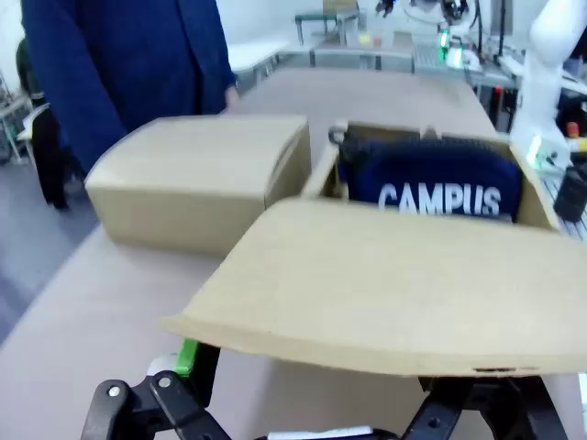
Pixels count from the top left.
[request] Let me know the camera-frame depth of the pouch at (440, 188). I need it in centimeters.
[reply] 34.6 cm
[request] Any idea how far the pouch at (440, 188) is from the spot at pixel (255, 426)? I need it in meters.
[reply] 0.302 m
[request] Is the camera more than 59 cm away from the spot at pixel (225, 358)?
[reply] no
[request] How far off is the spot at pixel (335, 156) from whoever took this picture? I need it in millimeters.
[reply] 348 mm
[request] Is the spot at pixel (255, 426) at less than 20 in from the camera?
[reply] yes
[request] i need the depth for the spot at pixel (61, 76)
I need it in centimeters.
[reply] 38.6 cm
